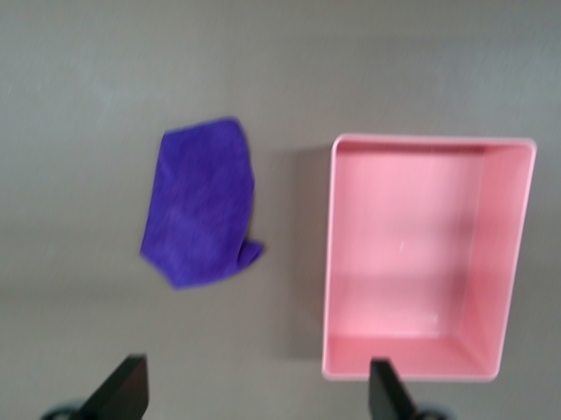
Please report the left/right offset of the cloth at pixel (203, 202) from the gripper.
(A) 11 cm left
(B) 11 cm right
(A)
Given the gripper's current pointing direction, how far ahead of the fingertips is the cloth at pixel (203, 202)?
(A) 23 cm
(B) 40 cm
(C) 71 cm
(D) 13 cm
(B)
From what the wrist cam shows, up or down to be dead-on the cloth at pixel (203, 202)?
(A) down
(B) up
(B)
